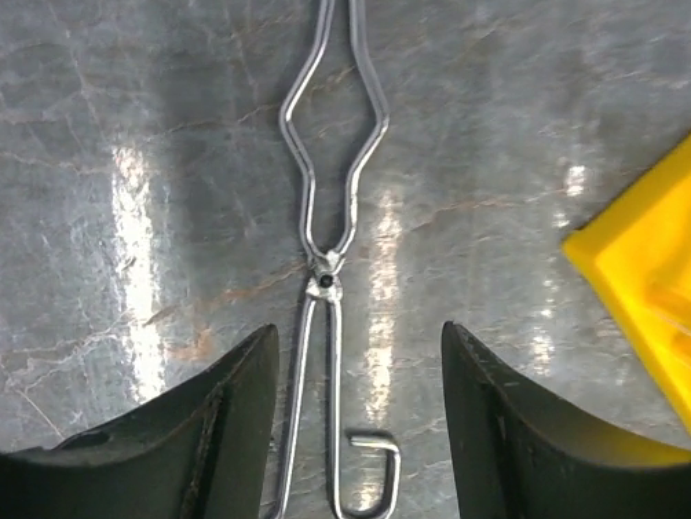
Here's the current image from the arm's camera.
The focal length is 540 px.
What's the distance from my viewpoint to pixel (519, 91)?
Around 18.7 cm.

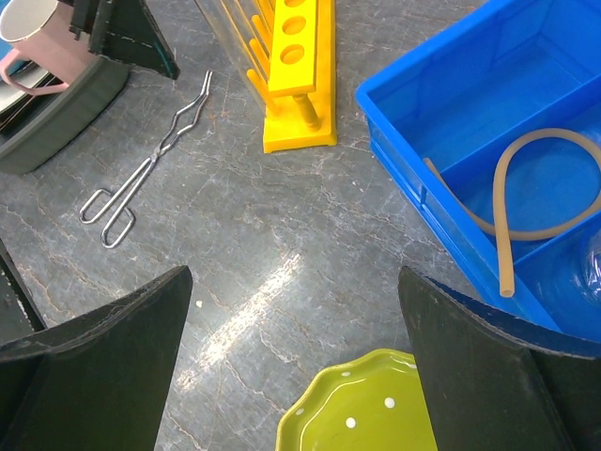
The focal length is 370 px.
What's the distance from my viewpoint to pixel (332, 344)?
Around 31.9 cm.

